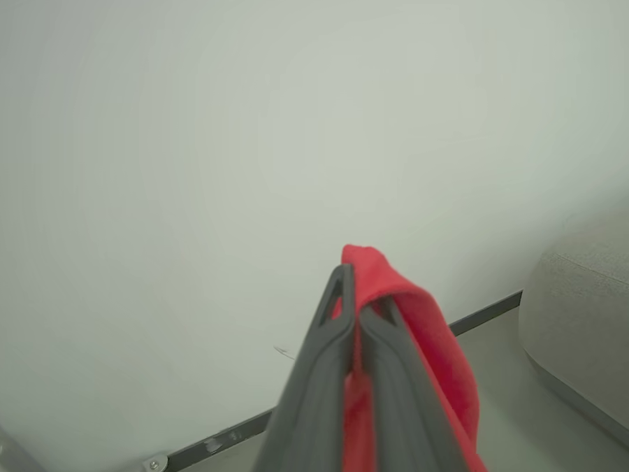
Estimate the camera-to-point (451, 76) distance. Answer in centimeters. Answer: 68.2
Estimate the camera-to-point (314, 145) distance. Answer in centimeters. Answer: 66.4
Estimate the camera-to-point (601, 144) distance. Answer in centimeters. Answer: 84.5
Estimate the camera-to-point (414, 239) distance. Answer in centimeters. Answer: 78.2
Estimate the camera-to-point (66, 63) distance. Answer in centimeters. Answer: 53.9
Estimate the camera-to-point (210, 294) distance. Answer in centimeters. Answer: 69.9
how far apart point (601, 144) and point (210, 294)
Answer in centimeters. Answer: 108.6
